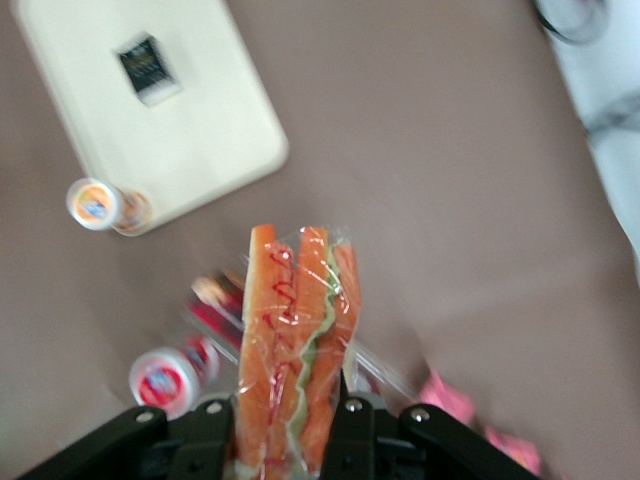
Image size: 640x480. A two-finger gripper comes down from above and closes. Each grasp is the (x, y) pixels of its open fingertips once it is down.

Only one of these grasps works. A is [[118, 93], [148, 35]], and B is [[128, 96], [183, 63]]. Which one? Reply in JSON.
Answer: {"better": "B", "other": "slips"}

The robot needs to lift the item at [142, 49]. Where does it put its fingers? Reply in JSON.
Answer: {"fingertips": [[129, 87], [177, 61]]}

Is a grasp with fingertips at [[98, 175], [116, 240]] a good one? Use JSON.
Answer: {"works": true}

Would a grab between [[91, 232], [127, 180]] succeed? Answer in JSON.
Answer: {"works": true}

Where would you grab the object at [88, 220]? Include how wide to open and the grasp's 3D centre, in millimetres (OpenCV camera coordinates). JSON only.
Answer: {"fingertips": [[105, 238], [113, 175]], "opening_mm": 78, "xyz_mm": [-267, -42, 475]}

